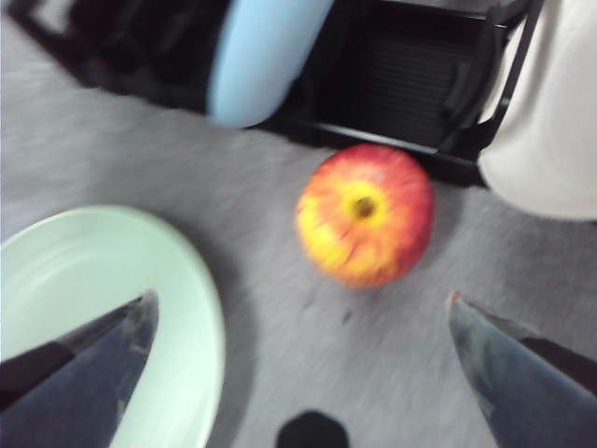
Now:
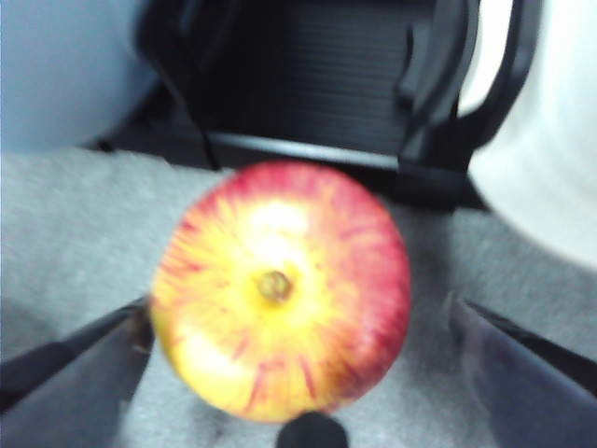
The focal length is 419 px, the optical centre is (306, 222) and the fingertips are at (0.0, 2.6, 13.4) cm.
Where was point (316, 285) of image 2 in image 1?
[386, 206]
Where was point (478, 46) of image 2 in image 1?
[498, 78]
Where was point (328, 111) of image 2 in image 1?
[396, 116]
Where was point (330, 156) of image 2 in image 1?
[394, 144]
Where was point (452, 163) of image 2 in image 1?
[470, 157]
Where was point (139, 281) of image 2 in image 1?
[264, 210]
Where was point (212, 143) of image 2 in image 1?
[321, 129]
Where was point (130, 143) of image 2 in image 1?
[265, 125]
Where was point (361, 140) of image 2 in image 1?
[415, 136]
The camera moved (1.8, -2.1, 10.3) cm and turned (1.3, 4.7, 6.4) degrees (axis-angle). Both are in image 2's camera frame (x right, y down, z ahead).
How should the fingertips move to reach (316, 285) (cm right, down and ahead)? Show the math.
Same point in image 1: (386, 206)
Lens distortion: small
Corrected for the turn = (386, 206) rotated by (-1.3, -4.7, -6.4) degrees = (349, 209)
Shift in y = 209 - 285 = -76 px
Pixels from centre = 209 - 222 = -13 px
Depth = (focal length * move down - pixels from centre * move ahead) / shift = (419 * (-2.1) - (-13) * 10.3) / (-76) = (-879.9 - (-133.9)) / (-76) = -746 / (-76) = 9.8 cm
Right of the camera = (x - centre x) * depth / focal length = (316 - 306) * 9.8 / 419 = 0.2 cm
Down from the camera = (y - centre y) * depth / focal length = (285 - 222) * 9.8 / 419 = 1.5 cm
Offset = (right, down, depth) - fingertips = (0.2, 1.5, 9.8) - (0.0, 2.6, 13.4) = (0.2, -1.1, -3.6) cm
Between the fingers? no
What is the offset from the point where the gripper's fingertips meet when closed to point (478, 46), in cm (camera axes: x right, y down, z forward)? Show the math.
Same point in image 1: (498, 78)
Lens distortion: small
Corrected for the turn = (498, 78) rotated by (-1.3, -4.7, -6.4) degrees = (441, 75)
Shift in x = 441 - 478 = -37 px
Pixels from centre = 441 - 306 = 135 px
Depth = (focal length * move right - pixels from centre * move ahead) / shift = (419 * 1.8 - 135 * 10.3) / (-37) = (754.2 - 1390.5) / (-37) = -636.3 / (-37) = 17.2 cm
Right of the camera = (x - centre x) * depth / focal length = (478 - 306) * 17.2 / 419 = 7.1 cm
Down from the camera = (y - centre y) * depth / focal length = (46 - 222) * 17.2 / 419 = -7.2 cm
Offset = (right, down, depth) - fingertips = (7.1, -7.2, 17.2) - (0.0, 2.6, 13.4) = (7.1, -9.8, 3.8) cm
Between the fingers? no
